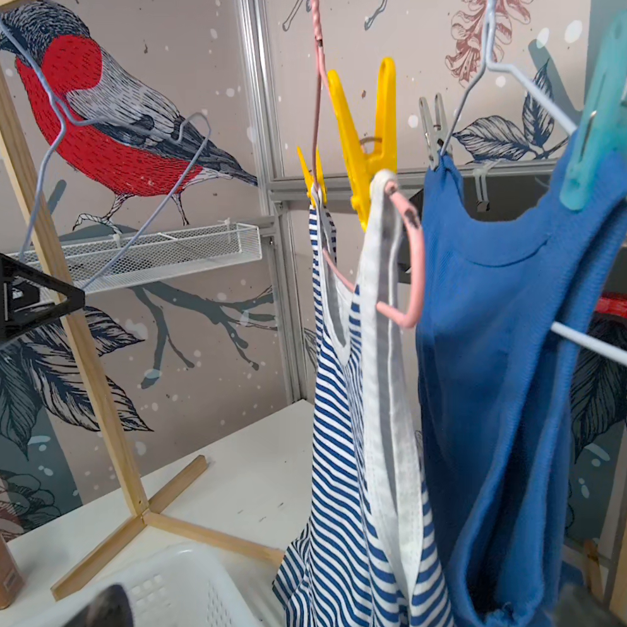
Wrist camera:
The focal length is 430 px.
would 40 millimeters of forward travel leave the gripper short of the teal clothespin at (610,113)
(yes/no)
yes
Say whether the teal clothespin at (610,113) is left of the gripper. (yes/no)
no
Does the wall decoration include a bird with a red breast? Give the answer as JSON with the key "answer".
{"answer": "yes"}
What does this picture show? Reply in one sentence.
A striped top and a blue top hang from hangers with clothespins above a white table, with a wooden stand and a wall decorated with a bird and leaves behind them.
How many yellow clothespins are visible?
There are two yellow clothespins.
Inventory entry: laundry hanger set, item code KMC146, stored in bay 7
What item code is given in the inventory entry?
KMC146
